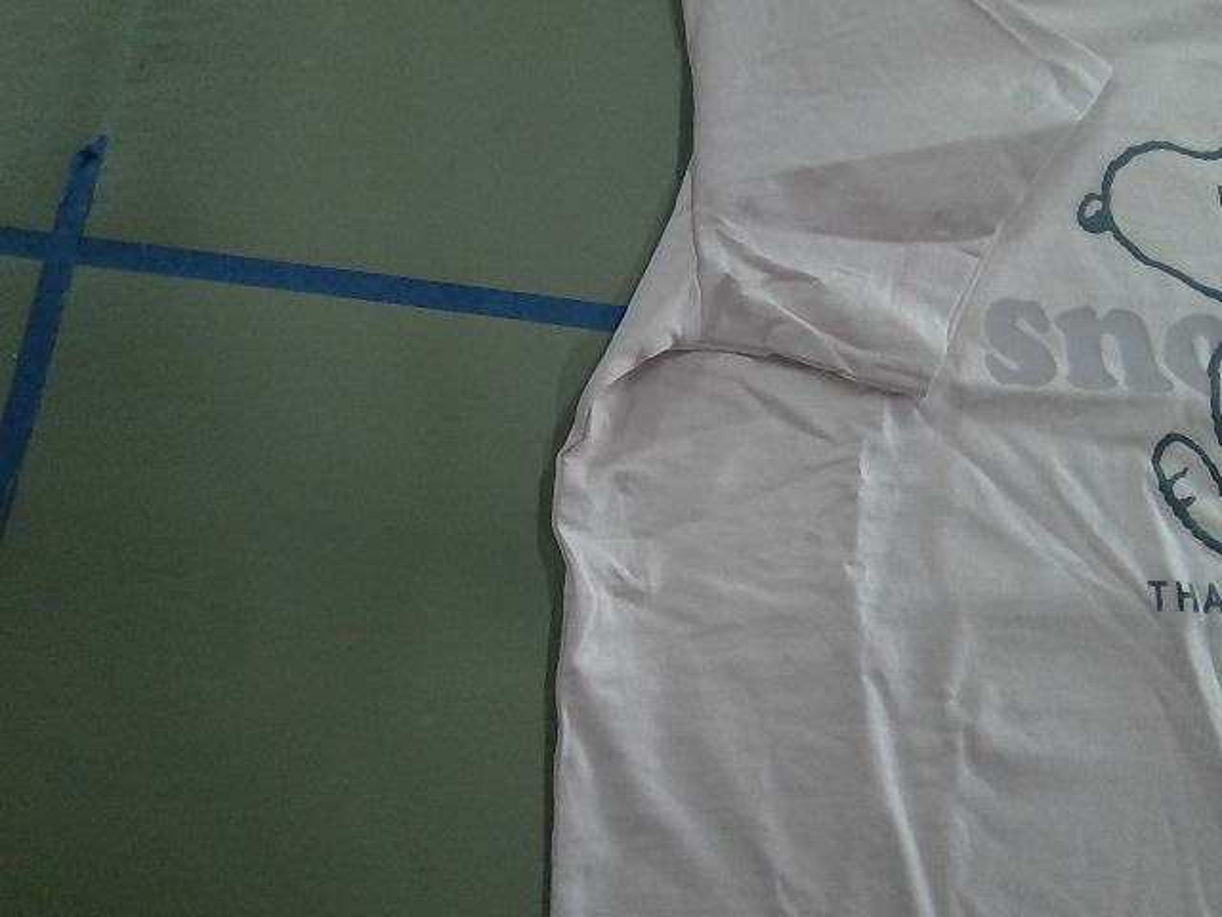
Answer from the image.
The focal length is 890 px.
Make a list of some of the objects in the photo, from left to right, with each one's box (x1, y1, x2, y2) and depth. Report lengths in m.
- blue tape: [0, 138, 107, 531]; 0.293 m
- blue tape: [0, 227, 52, 262]; 0.293 m
- blue tape: [78, 239, 624, 331]; 0.294 m

